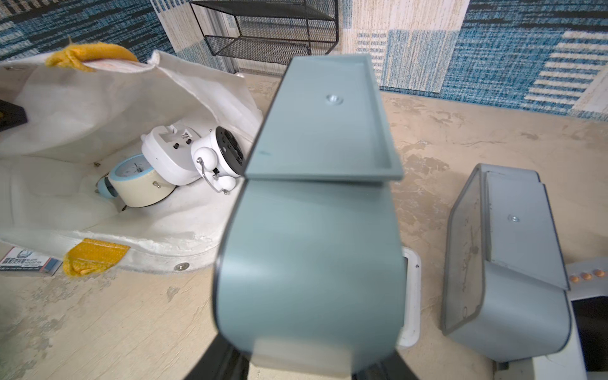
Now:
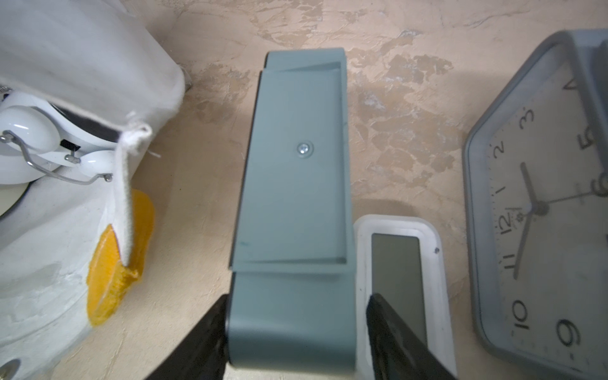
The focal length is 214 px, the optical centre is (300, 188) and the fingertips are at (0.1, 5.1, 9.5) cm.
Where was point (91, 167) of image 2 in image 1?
[221, 184]
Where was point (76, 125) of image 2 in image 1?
[224, 160]
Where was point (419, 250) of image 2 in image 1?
[407, 264]
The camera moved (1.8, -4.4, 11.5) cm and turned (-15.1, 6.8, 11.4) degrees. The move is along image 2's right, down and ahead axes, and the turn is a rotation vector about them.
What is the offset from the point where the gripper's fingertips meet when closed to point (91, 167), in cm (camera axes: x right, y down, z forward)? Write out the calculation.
Match in image 1: (221, 184)
Lens distortion: small
With the camera's turn undone = (221, 184) rotated by (15.1, -6.8, -11.4) degrees = (183, 145)
Disparity in x = 183 - 91 = 92 px
Pixels from centre = 183 - 300 = -117 px
Depth = (focal length * move right - pixels from centre * move ahead) / disparity = (214 * 1.8 - (-117) * 11.5) / 92 = (385.2 - (-1345.5)) / 92 = 1730.7 / 92 = 18.8 cm
Right of the camera ≈ -18.5 cm
Down from the camera ≈ -1.7 cm
From the fingertips = (right, down, depth) - fingertips = (-18.5, -1.7, 18.8) - (0.1, 5.1, 9.5) = (-18.6, -6.8, 9.3) cm
Between the fingers? no
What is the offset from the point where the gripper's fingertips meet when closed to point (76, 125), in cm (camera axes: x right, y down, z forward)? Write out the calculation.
Match in image 1: (224, 160)
Lens distortion: small
With the camera's turn undone = (224, 160) rotated by (15.1, -6.8, -11.4) degrees = (177, 117)
Disparity in x = 177 - 76 = 101 px
Pixels from centre = 177 - 300 = -123 px
Depth = (focal length * move right - pixels from centre * move ahead) / disparity = (214 * 1.8 - (-123) * 11.5) / 101 = (385.2 - (-1414.5)) / 101 = 1799.7 / 101 = 17.8 cm
Right of the camera ≈ -18.7 cm
Down from the camera ≈ -4.8 cm
From the fingertips = (right, down, depth) - fingertips = (-18.7, -4.8, 17.8) - (0.1, 5.1, 9.5) = (-18.8, -9.9, 8.3) cm
Between the fingers? no
